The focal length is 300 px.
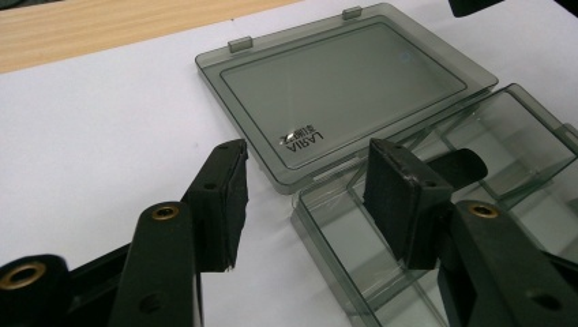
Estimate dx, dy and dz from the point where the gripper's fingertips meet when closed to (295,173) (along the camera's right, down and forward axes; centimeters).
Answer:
(-0.6, -0.1, 6.5)

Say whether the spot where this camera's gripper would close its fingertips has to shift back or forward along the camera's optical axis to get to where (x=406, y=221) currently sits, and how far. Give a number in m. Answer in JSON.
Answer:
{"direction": "back", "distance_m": 0.030}

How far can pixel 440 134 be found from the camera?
237mm

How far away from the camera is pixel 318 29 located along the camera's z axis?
275 mm

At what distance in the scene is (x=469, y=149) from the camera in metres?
0.23

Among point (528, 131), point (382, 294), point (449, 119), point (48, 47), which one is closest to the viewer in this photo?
point (382, 294)

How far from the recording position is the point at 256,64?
9.48 inches

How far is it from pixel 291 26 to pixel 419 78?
0.414 ft

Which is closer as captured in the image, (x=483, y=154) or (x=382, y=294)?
(x=382, y=294)

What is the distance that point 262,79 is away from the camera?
9.24 inches

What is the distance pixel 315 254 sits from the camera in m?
0.18

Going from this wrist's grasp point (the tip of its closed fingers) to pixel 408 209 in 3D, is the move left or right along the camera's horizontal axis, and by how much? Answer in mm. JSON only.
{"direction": "right", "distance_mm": 24}

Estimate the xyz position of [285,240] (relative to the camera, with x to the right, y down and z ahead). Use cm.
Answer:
(-0.2, 4.7, 18.1)

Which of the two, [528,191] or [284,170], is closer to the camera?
[284,170]

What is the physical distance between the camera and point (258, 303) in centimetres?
16.3

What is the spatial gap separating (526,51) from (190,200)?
386mm

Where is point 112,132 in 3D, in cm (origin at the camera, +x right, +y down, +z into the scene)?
(-11.9, -2.1, 19.8)

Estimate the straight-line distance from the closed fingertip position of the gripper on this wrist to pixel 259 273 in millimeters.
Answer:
84

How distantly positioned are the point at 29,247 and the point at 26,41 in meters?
0.19

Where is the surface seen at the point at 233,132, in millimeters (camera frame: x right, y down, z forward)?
(-39, -22, 212)

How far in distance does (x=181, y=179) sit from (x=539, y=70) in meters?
0.36

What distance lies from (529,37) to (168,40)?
37.6 centimetres

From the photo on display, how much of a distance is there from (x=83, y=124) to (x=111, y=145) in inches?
0.99

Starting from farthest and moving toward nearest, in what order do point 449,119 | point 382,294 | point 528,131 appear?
point 528,131 > point 449,119 > point 382,294

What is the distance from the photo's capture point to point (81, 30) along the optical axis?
26.1cm

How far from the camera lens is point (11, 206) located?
16.7cm

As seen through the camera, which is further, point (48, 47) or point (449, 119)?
point (48, 47)
